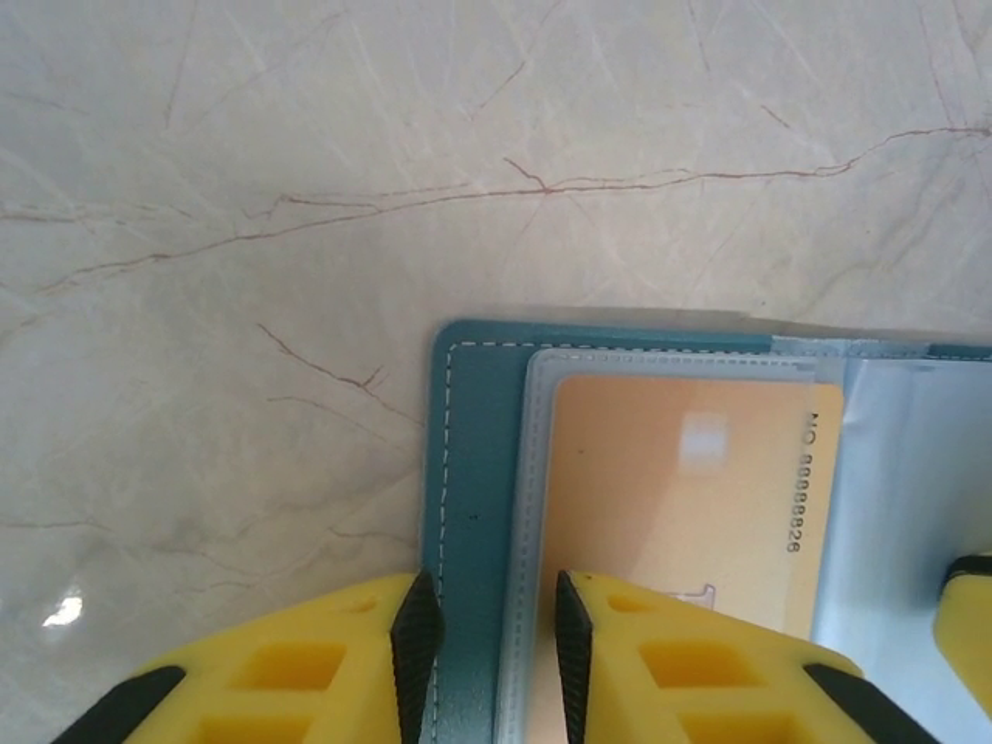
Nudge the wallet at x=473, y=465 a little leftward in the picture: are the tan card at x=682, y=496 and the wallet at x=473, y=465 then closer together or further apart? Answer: further apart
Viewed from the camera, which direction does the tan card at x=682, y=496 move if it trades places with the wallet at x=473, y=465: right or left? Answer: left
